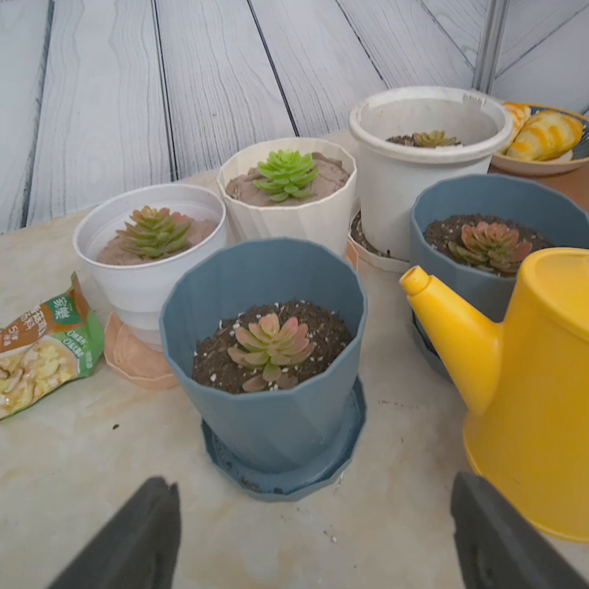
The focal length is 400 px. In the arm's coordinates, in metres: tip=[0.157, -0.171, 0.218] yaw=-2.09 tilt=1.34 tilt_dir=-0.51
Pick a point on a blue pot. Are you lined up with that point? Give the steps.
Blue pot: at (278, 428)
Spot straight below the gripper: below the picture
Error right in the picture ~ -0.018 m
Error up in the picture ~ 0.083 m
Picture right, in the arm's axes = (cos(yaw), sin(yaw)) = (cos(-2.09), sin(-2.09)) = (-0.496, -0.868)
Picture up, in the arm's axes = (-sin(yaw), cos(yaw)) = (0.868, -0.496)
Move = error right * picture right + error up * picture up = -0.018 * (-0.496, -0.868) + 0.083 * (0.868, -0.496) = (0.081, -0.026) m
Target = tip + move = (0.157, -0.171) + (0.081, -0.026) = (0.238, -0.197) m
Length of the move = sqrt(0.081**2 + (-0.026)**2) = 0.085 m
Lined up (within 0.02 m)? 0.085 >= 0.02, so no
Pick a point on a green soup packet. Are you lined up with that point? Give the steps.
Green soup packet: at (9, 365)
Spot straight below the gripper: below the picture
Error right in the picture ~ -0.275 m
Error up in the picture ~ 0.186 m
Picture right, in the arm's axes = (cos(yaw), sin(yaw)) = (cos(-2.09), sin(-2.09)) = (-0.496, -0.868)
Picture up, in the arm's axes = (-sin(yaw), cos(yaw)) = (0.868, -0.496)
Move = error right * picture right + error up * picture up = -0.275 * (-0.496, -0.868) + 0.186 * (0.868, -0.496) = (0.298, 0.146) m
Target = tip + move = (0.157, -0.171) + (0.298, 0.146) = (0.455, -0.025) m
Length of the move = sqrt(0.298**2 + 0.146**2) = 0.332 m
Lined up (within 0.02 m)? 0.332 >= 0.02, so no
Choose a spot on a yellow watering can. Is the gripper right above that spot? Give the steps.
Yellow watering can: at (588, 383)
Spot straight below the gripper: below the picture
Error right in the picture ~ 0.124 m
Error up in the picture ~ 0.064 m
Picture right, in the arm's axes = (cos(yaw), sin(yaw)) = (cos(-2.09), sin(-2.09)) = (-0.496, -0.868)
Picture up, in the arm's axes = (-sin(yaw), cos(yaw)) = (0.868, -0.496)
Move = error right * picture right + error up * picture up = 0.124 * (-0.496, -0.868) + 0.064 * (0.868, -0.496) = (-0.006, -0.139) m
Target = tip + move = (0.157, -0.171) + (-0.006, -0.139) = (0.151, -0.310) m
Length of the move = sqrt((-0.006)**2 + (-0.139)**2) = 0.139 m
Lined up (within 0.02 m)? 0.139 >= 0.02, so no
